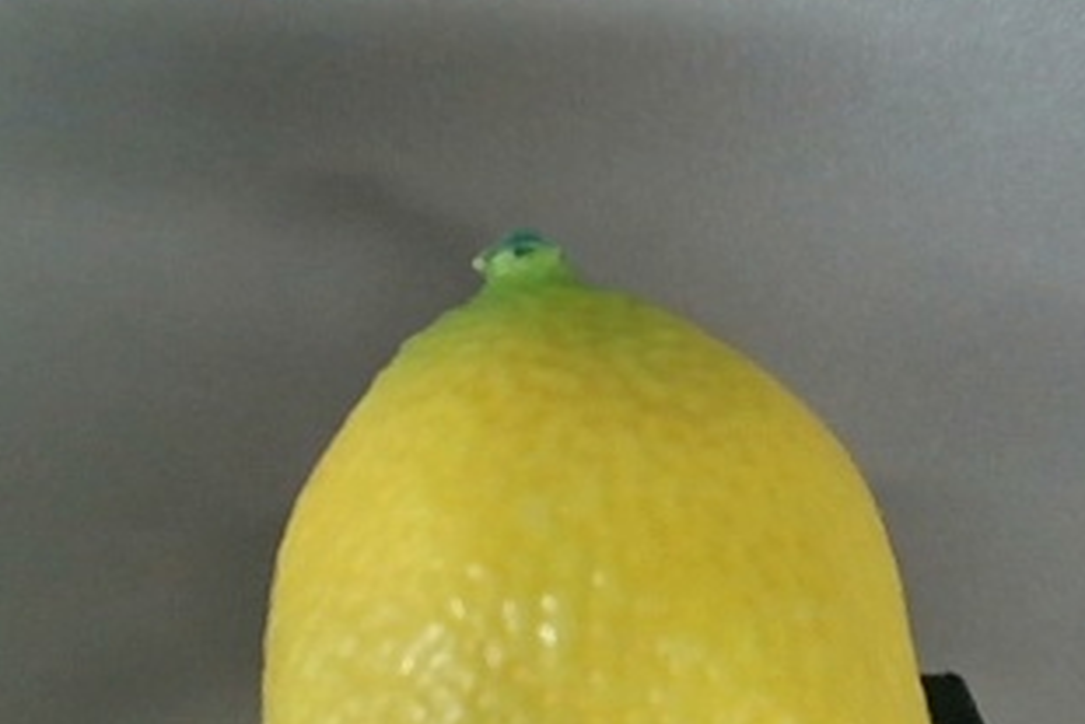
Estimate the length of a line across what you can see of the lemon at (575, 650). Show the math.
Real span ≈ 5.8 cm
Edges: (267, 650), (911, 650)
Span in the image = 911 - 267 = 644 px
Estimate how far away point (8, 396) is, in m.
0.220
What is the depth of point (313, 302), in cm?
21.7
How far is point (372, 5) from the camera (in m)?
0.209
